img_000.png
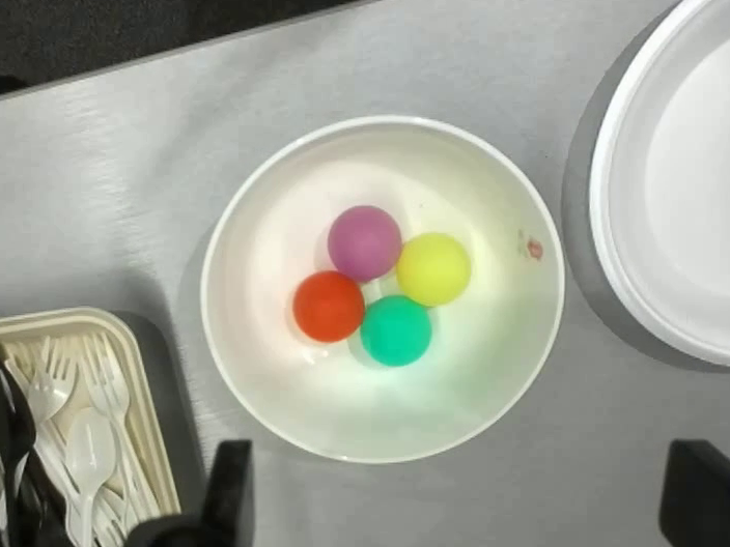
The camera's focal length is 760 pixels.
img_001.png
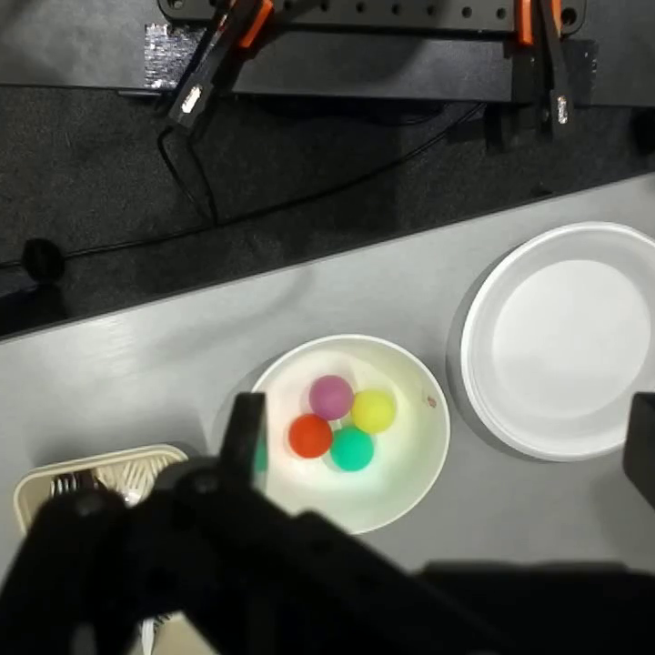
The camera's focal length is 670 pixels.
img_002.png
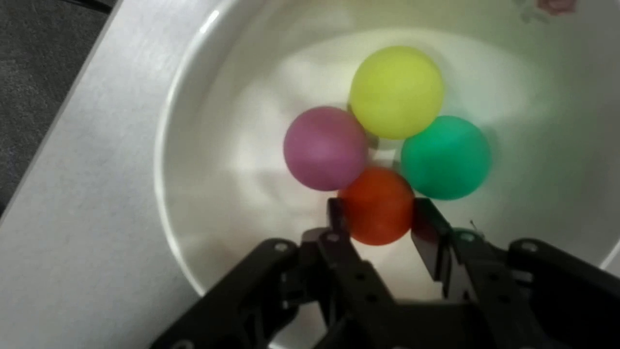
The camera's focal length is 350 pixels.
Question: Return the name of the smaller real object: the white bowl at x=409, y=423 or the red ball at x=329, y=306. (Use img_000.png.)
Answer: the red ball

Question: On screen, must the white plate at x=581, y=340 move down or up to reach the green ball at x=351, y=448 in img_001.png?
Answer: down

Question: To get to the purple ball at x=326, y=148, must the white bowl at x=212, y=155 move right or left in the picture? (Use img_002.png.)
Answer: right

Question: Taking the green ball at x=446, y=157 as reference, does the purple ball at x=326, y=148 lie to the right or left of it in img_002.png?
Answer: left

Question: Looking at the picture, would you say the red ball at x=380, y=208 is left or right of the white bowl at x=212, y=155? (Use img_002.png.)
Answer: right

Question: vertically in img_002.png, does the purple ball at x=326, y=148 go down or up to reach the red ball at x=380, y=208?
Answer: down

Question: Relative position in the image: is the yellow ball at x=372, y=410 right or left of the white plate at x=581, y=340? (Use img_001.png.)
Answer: left

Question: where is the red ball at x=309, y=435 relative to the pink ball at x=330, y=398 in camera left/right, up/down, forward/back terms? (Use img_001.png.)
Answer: left by 0.7in, then down by 1.4in, then forward by 0.6in

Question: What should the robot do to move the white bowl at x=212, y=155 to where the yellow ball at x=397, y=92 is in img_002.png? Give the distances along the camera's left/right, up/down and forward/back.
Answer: right by 3.2in, then up by 1.0in, then back by 0.6in

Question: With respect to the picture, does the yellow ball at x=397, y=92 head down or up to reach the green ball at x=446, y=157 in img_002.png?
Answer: down

